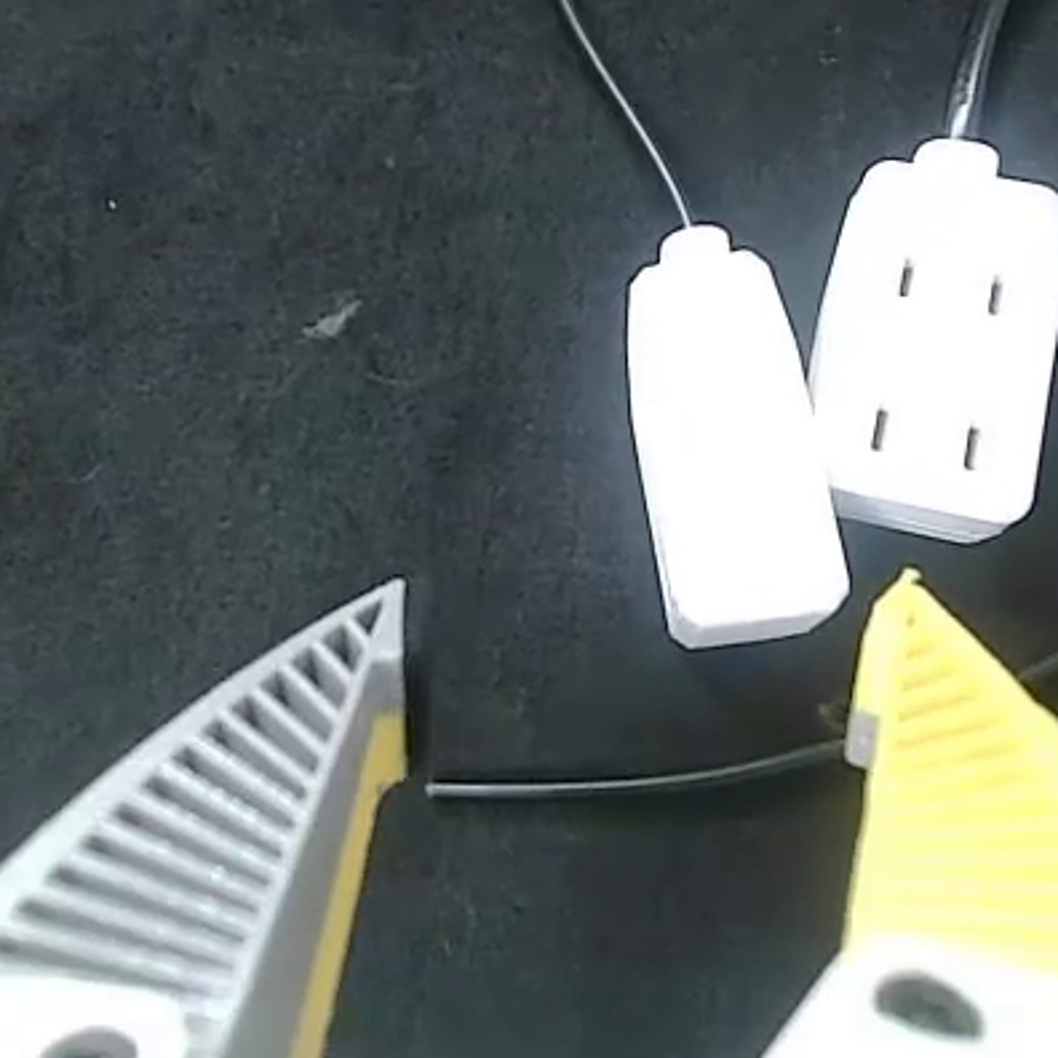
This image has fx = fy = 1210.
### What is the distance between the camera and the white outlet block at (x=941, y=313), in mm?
157

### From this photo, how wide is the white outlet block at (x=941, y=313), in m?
0.03

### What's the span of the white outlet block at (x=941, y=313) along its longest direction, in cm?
6

